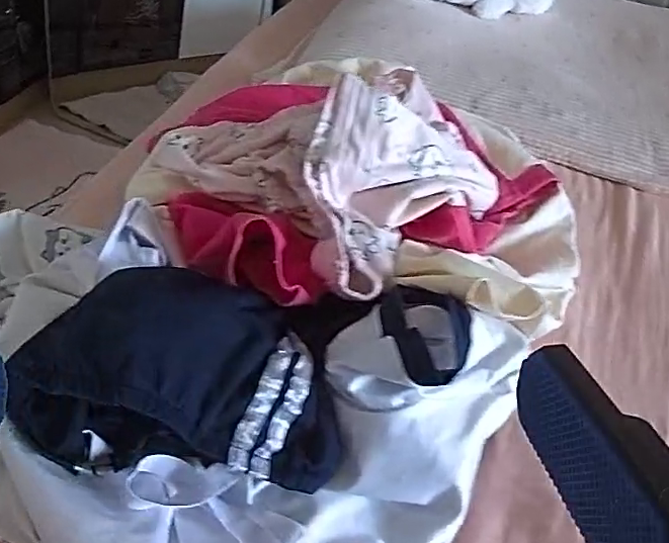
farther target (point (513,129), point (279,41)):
Point (279,41)
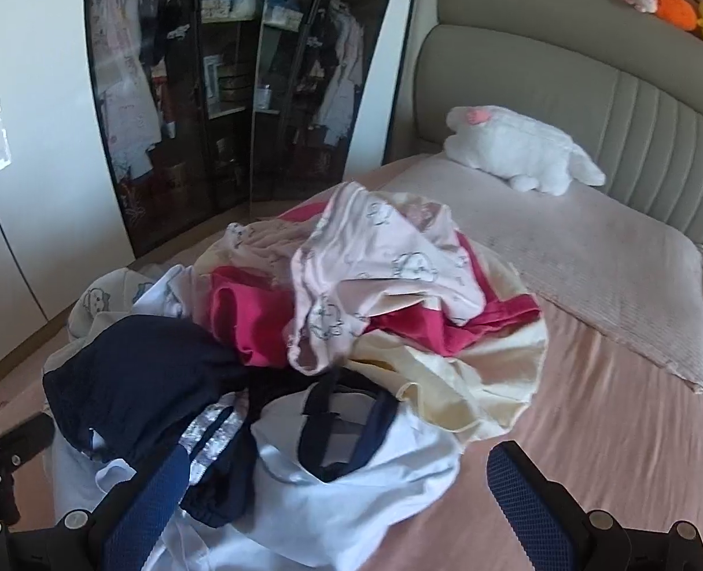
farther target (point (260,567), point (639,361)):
Point (639,361)
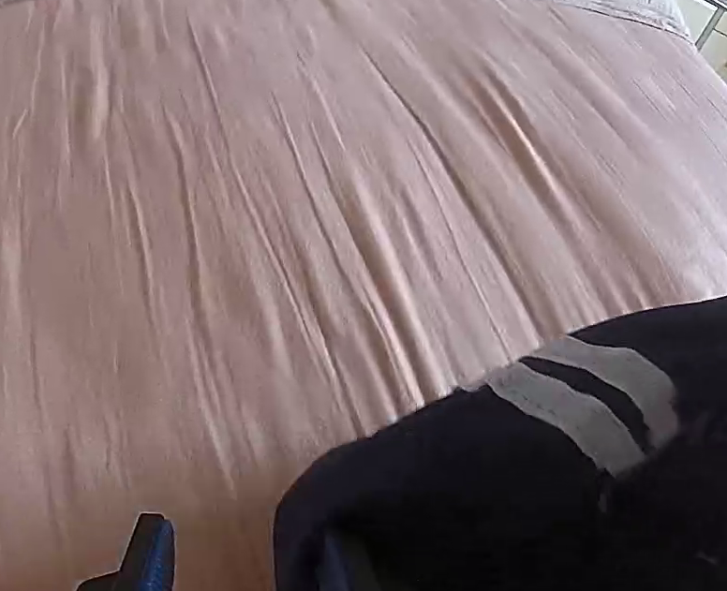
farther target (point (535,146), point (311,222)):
Point (535,146)
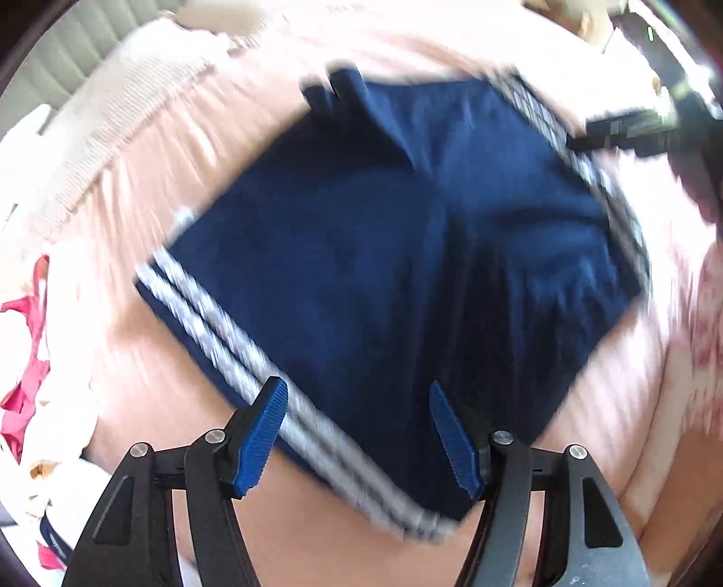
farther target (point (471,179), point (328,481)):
Point (471,179)
